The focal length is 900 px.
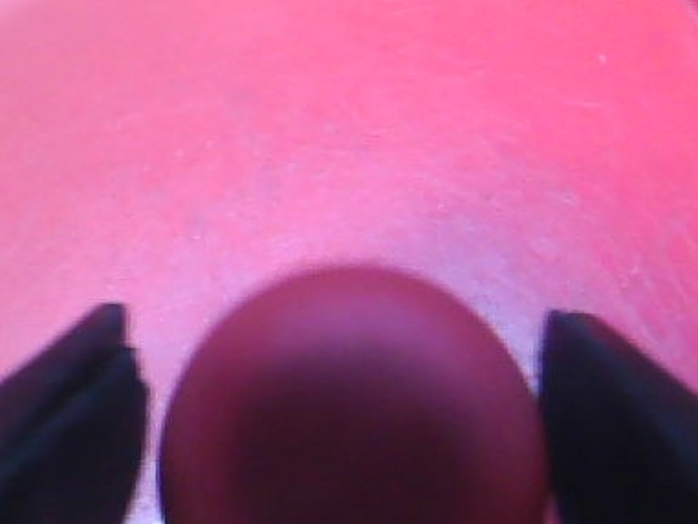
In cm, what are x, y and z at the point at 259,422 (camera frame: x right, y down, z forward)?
(-1.0, 1.7, 10.0)

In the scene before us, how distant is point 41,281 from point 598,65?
11.6cm

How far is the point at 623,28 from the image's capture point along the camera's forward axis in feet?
0.589

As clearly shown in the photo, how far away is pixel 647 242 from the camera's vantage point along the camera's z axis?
0.555 ft

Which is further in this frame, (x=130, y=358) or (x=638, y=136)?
(x=638, y=136)

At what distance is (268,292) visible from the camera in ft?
0.367

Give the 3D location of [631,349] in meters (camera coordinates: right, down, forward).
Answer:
(0.032, 0.010, 0.105)

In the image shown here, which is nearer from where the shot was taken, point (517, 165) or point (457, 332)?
point (457, 332)

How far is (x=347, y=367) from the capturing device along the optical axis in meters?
0.101

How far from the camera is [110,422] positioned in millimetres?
105

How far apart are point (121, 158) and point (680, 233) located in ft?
0.353

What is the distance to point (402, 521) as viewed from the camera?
9.7 centimetres

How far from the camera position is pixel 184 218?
6.75 inches

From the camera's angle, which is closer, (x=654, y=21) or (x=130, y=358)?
(x=130, y=358)

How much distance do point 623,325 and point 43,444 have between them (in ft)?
0.363

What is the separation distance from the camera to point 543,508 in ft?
0.345

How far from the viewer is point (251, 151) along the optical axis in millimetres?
175

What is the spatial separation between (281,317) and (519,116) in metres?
0.089

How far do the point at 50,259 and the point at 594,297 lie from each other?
0.101 metres

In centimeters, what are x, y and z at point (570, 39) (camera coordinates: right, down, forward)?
(4.5, -4.5, 17.9)

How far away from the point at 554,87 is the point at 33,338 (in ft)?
0.361
